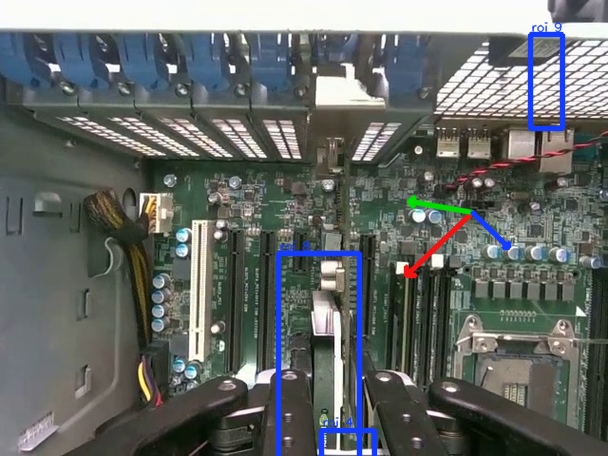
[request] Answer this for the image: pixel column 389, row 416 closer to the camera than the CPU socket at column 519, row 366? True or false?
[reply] true
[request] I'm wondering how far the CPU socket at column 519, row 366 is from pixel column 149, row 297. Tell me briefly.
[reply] Around 23.1 centimeters.
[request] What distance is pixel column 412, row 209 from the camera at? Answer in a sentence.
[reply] The depth is 22.9 centimeters.
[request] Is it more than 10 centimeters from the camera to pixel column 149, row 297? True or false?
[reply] true
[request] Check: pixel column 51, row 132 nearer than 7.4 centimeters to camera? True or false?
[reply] false
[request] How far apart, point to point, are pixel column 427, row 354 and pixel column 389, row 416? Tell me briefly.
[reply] Best guess: 15.7 centimeters.
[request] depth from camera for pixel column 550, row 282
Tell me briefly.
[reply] Looks like 22.6 centimeters.
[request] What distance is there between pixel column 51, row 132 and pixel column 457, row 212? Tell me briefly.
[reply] roughly 21.4 centimeters
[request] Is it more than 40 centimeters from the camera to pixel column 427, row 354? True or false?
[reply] false
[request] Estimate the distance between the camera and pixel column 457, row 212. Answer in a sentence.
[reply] I'd say 22.8 centimeters.
